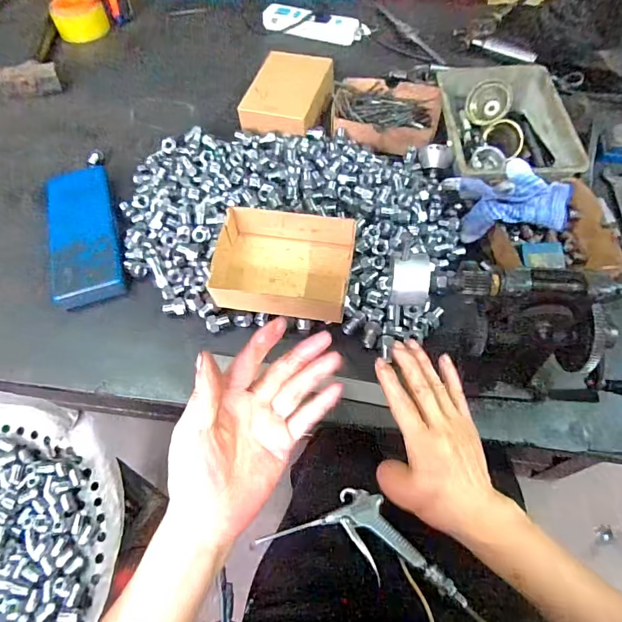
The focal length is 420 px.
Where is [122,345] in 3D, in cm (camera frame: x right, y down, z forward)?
(-24.2, 4.5, 52.9)

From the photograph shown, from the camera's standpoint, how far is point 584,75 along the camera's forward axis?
0.786m

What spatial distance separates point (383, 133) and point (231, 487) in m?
0.590

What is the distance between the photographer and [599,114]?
28.27 inches

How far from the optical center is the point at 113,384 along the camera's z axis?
50.8 cm

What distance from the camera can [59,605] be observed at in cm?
41.5

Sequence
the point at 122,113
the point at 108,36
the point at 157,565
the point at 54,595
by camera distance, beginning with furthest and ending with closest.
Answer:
the point at 108,36 > the point at 122,113 > the point at 54,595 > the point at 157,565

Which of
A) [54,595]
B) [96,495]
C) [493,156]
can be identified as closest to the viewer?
[54,595]

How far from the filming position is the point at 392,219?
571 millimetres

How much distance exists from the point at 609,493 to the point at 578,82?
0.860 meters

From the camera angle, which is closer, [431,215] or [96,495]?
[96,495]

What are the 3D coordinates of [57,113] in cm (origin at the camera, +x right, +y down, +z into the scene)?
(-46.6, -36.1, 75.8)

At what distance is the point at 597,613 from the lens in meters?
0.300

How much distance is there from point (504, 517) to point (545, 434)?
171 mm

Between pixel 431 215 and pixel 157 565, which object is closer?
pixel 157 565

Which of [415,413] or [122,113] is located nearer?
[415,413]

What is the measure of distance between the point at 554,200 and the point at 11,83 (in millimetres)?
968

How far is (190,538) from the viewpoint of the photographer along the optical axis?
269 millimetres

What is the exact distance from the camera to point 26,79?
2.613 ft

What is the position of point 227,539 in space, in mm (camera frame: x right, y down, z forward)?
(-56, 153, 277)

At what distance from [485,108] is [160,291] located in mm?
619

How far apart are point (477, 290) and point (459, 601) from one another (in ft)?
1.195

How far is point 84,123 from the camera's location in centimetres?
74.7
